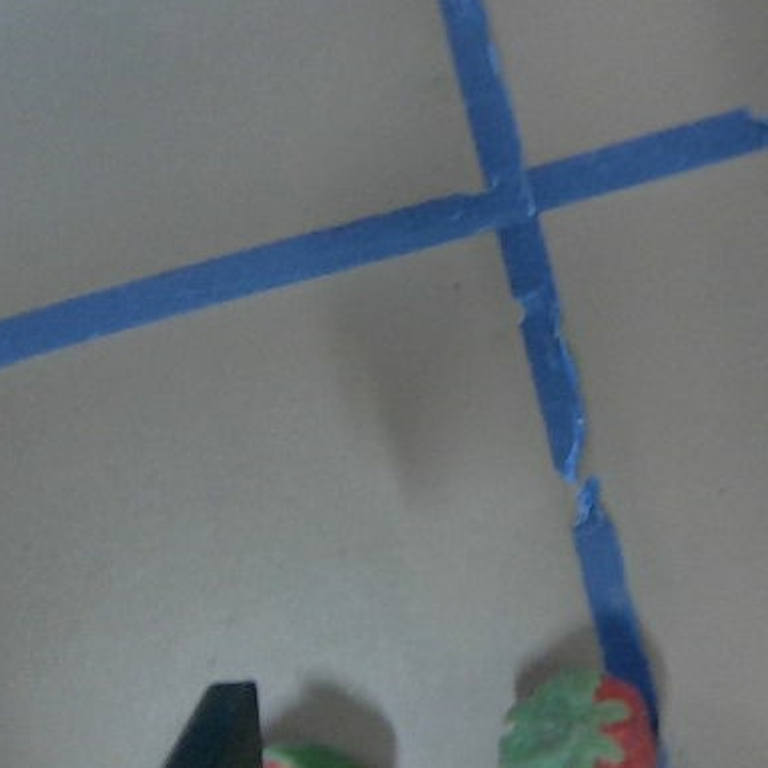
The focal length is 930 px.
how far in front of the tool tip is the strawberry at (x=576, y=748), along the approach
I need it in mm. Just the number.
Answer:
22
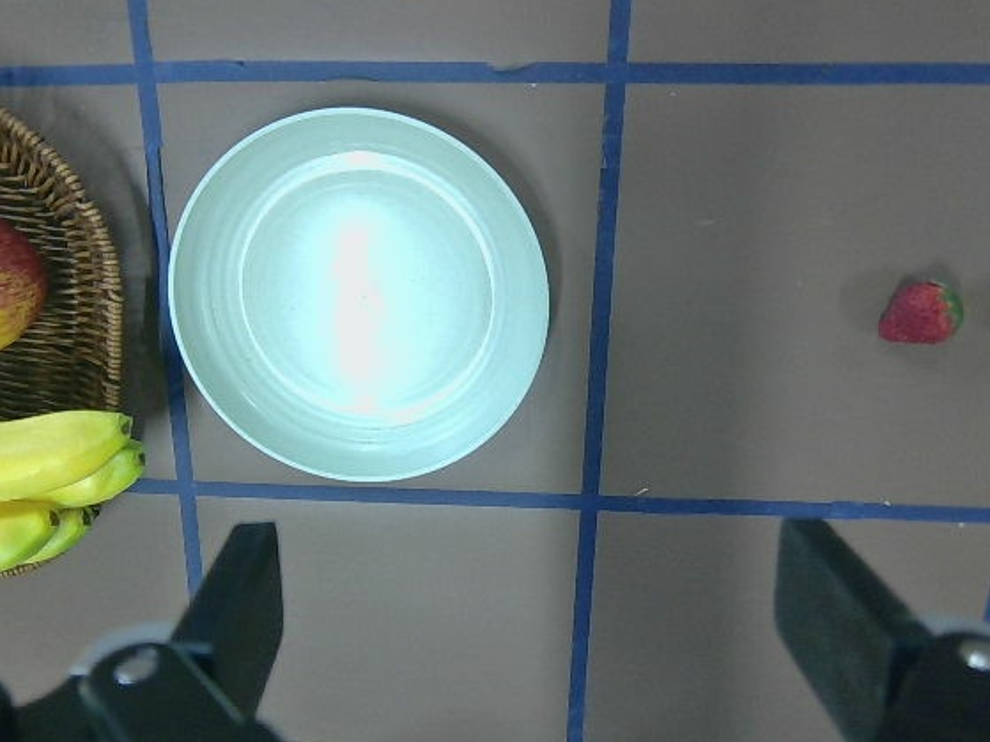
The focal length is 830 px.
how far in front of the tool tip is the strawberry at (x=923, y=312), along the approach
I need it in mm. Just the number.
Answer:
261
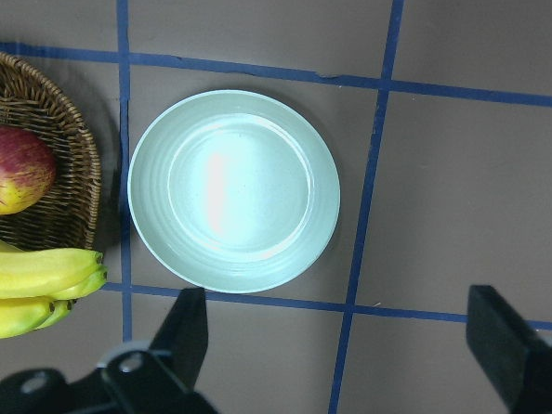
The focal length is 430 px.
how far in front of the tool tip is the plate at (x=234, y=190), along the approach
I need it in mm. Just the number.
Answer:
264
